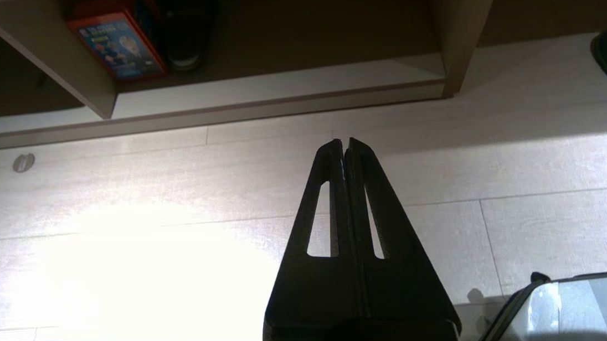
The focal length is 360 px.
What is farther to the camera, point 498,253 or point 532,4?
point 532,4

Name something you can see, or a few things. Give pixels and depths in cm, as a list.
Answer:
- shoe shelf [267,87]: 82.7 cm

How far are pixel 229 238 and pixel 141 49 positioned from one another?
46.7 cm

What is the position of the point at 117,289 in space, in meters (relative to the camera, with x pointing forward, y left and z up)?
(0.772, 0.393, -0.250)

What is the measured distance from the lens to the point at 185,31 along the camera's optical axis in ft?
2.818

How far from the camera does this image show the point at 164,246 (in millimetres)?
792

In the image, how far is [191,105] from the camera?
843mm

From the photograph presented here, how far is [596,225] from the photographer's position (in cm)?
66.2

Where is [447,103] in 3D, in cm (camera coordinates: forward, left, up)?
(81.5, -33.1, 15.5)

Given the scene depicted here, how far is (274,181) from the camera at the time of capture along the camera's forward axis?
81.2cm

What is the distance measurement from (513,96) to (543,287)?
1.699 feet

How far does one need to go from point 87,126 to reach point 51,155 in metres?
0.159

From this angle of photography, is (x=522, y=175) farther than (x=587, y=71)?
No

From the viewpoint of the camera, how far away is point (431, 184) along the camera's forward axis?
74.9 cm

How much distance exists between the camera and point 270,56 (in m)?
0.863

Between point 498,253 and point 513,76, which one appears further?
point 513,76

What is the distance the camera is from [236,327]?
2.287 feet

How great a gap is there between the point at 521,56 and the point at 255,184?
69.0cm
